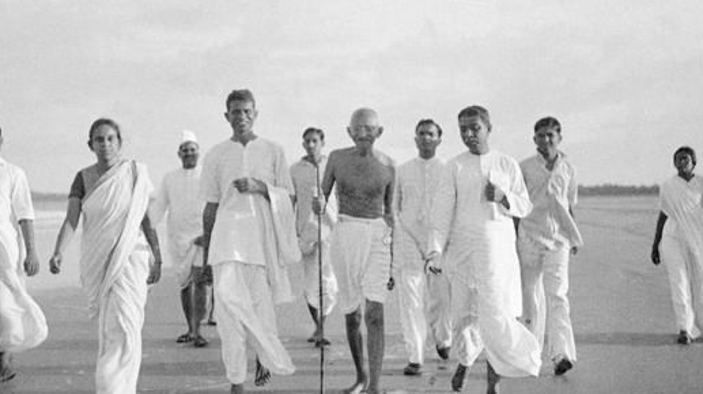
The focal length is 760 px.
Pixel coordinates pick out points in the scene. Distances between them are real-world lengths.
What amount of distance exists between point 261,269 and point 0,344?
8.09ft

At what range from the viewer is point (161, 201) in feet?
29.4

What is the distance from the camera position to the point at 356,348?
5.85m

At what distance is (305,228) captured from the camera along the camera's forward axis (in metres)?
8.65

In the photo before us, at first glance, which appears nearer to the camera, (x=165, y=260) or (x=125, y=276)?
(x=125, y=276)

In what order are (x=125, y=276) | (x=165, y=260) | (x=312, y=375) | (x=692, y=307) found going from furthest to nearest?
(x=165, y=260) > (x=692, y=307) > (x=312, y=375) > (x=125, y=276)

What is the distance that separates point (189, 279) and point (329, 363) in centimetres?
226

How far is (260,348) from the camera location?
5638 millimetres

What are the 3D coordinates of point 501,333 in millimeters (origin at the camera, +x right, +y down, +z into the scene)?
(1049, 958, 5271)

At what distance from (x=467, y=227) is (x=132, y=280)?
2.46 m

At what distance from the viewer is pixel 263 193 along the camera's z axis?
19.2ft

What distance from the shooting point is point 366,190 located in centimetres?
598

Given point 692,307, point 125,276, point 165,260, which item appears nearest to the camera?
point 125,276

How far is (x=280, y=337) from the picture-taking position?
8316 millimetres

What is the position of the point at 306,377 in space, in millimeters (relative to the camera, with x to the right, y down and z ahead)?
(-379, 1524, 6379)

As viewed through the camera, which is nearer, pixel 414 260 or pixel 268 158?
pixel 268 158

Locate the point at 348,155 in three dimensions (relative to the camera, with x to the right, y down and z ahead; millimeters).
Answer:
(-21, -334, 6102)

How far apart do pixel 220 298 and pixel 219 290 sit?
6 centimetres

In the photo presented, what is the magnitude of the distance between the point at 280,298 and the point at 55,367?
2.44m

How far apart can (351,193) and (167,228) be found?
3716 mm

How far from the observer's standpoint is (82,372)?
6601mm

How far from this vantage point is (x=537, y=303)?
6.77 m

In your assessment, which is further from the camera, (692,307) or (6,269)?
(692,307)
